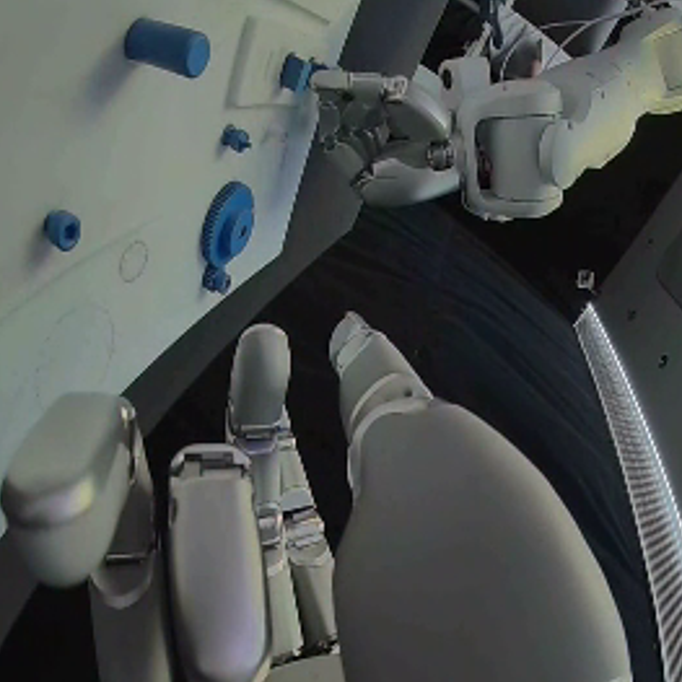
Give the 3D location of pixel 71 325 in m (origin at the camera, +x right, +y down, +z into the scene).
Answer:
(-0.153, -0.016, 0.169)

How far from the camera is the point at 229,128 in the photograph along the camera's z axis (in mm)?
239

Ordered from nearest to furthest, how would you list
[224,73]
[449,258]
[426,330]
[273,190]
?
[224,73] < [273,190] < [426,330] < [449,258]

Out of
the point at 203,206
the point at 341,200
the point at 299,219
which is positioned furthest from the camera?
the point at 341,200

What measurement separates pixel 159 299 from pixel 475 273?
7.168ft

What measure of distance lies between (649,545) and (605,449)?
51.5 centimetres

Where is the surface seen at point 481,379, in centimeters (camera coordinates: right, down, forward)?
(58.5, 11.5, 139.6)

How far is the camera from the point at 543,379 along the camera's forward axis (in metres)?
1.644

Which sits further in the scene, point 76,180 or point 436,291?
point 436,291

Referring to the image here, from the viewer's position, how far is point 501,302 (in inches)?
80.69

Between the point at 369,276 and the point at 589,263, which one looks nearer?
the point at 369,276

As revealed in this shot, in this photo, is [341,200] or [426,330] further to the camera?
[426,330]

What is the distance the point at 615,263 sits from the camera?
97.62 inches

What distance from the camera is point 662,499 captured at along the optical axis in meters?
1.112

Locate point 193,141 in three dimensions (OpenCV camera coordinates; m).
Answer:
(-0.094, -0.107, 0.210)

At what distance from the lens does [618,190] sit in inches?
94.16

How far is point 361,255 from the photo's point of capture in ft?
5.464

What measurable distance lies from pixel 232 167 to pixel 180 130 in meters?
0.077

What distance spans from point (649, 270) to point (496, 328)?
1541mm

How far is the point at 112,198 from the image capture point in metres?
0.155

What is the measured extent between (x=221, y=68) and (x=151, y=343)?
0.551 feet

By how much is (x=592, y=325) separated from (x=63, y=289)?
308.7 centimetres

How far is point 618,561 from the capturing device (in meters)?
1.000
